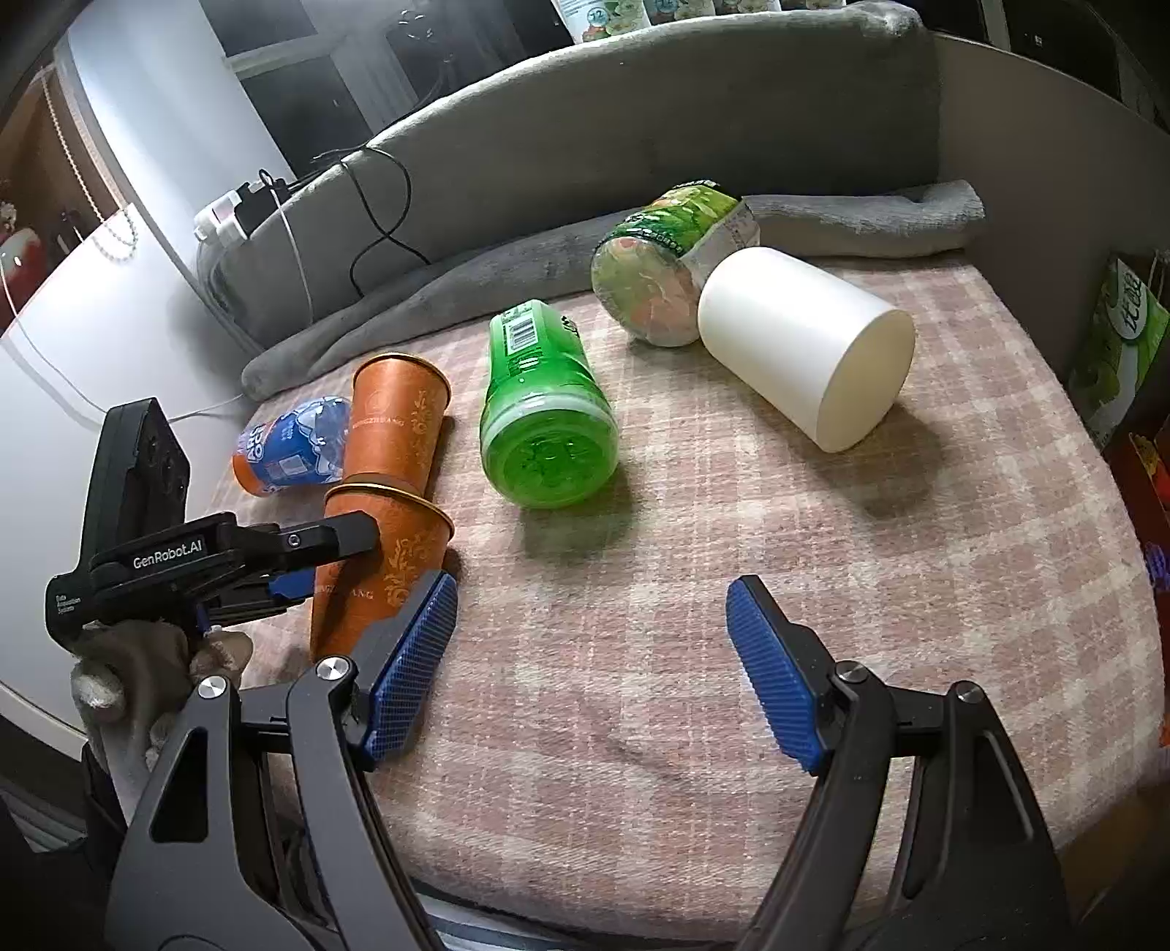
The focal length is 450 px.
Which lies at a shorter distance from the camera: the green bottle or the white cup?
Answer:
The white cup
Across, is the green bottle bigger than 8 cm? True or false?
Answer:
False
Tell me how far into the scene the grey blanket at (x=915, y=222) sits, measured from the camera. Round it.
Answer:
22 cm
